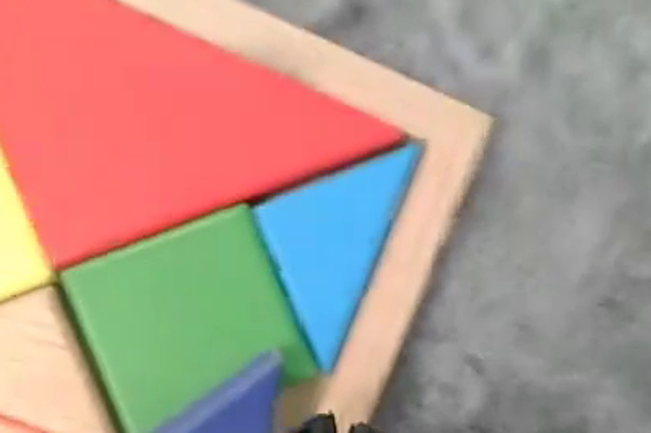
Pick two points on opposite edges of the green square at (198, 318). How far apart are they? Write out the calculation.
Physical size ≈ 3.6 cm
Edges: (93, 358), (280, 288)
Apparent size = √((280 - 93)² + (358 - 288)²) = 200 px
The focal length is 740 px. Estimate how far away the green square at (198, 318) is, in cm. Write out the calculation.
Depth = focal length × physical size / apparent size = 740 × 3.6 / 200 = 13.3 cm
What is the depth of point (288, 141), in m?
0.14
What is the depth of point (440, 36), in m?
0.15
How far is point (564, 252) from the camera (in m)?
0.16
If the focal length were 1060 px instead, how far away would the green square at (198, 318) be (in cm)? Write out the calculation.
Depth = focal length × physical size / apparent size = 1060 × 3.6 / 200 = 19.1 cm
